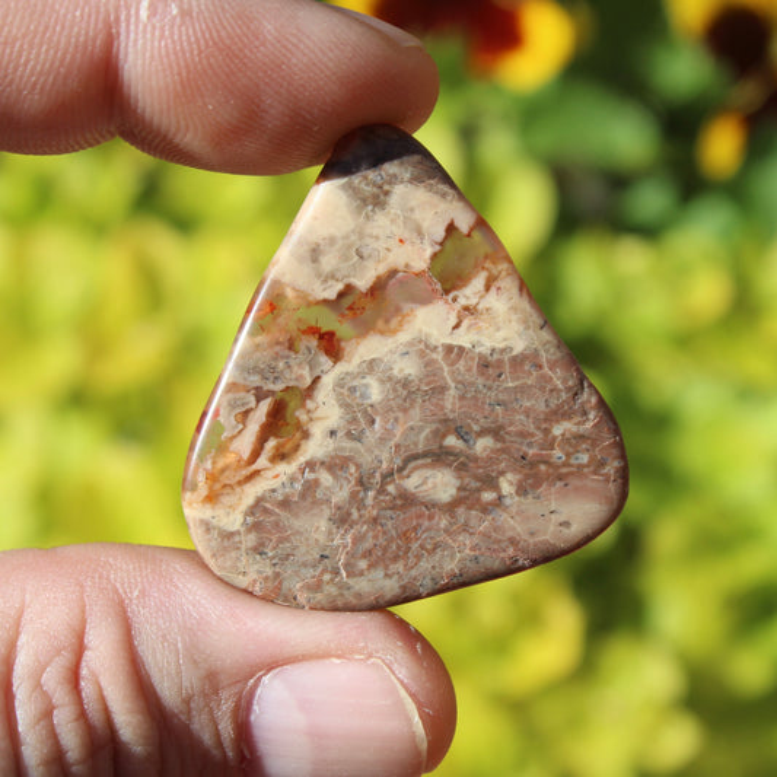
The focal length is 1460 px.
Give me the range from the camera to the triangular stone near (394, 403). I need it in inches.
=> 4.5
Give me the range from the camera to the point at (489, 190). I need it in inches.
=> 6.1
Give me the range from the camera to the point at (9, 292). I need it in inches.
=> 5.8
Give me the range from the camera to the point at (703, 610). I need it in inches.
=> 5.8
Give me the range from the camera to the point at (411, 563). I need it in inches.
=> 4.5
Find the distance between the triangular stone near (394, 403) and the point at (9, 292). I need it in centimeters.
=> 5.2
